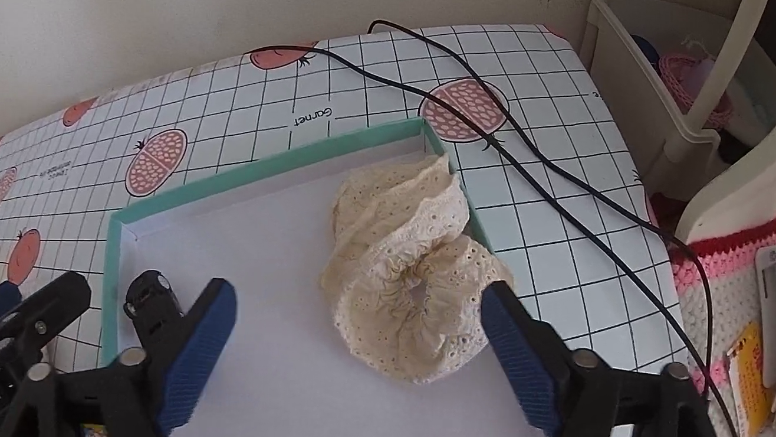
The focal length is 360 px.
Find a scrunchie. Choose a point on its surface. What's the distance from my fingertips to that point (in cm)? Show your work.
Where the fingertips would meet: at (358, 284), depth: about 12.9 cm
Scrunchie: at (402, 282), depth: about 16.4 cm
Forward = object depth - fingertip depth = 16.4 - 12.9 = 3.5 cm
Right of the fingertips: about 2.1 cm
Down from the fingertips: about 0.9 cm
Distance = sqrt(forward^2 + right^2 + down^2) = sqrt(3.5^2 + 2.1^2 + 0.9^2) = 4.2 cm
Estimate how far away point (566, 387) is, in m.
0.061
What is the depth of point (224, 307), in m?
0.101
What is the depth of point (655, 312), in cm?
15.2
